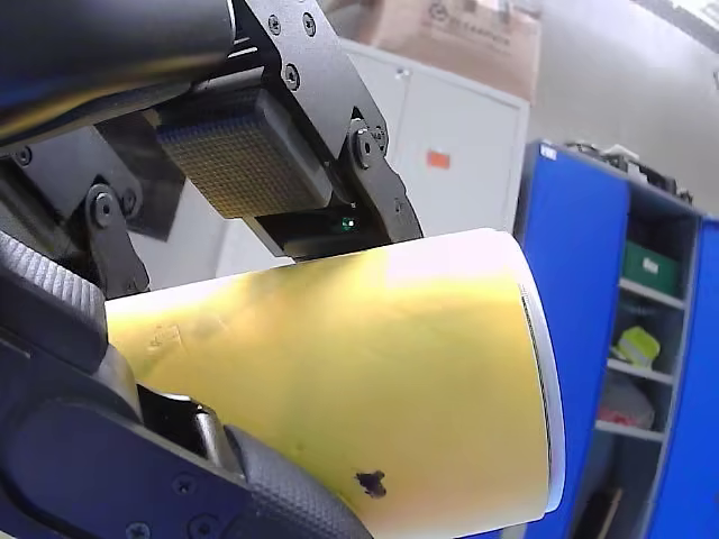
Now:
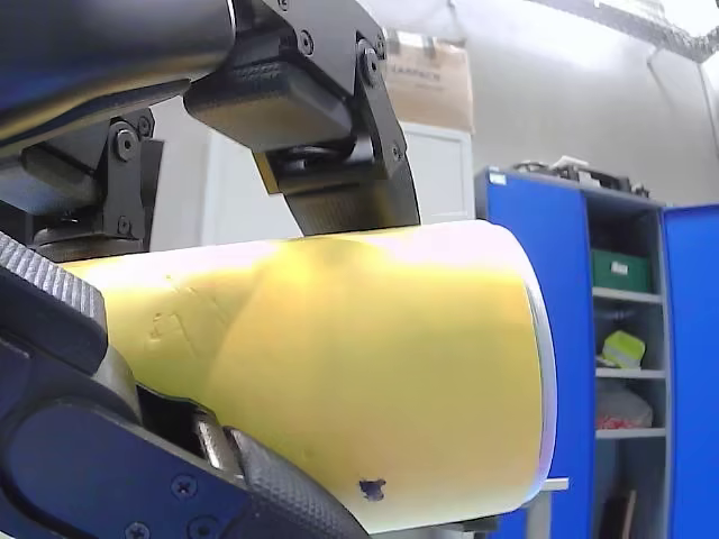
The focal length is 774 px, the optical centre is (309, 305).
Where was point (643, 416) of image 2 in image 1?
[644, 416]
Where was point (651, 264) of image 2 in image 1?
[681, 269]
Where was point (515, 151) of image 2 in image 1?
[570, 129]
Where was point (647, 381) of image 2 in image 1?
[655, 382]
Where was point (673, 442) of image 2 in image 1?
[668, 450]
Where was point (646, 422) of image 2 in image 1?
[646, 423]
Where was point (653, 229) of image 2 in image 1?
[690, 236]
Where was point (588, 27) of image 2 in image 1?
[662, 27]
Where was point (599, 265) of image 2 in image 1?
[631, 258]
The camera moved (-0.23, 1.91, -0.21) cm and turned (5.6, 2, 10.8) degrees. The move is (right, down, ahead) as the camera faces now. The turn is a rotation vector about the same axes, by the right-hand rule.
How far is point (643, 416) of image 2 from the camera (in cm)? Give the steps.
In image 1: (644, 416)
Lens distortion: too large to triangulate
Depth by eye ≈ 284.2 cm
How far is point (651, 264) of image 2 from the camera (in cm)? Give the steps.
In image 1: (681, 269)
Lens distortion: too large to triangulate
Depth by eye ≈ 300.6 cm
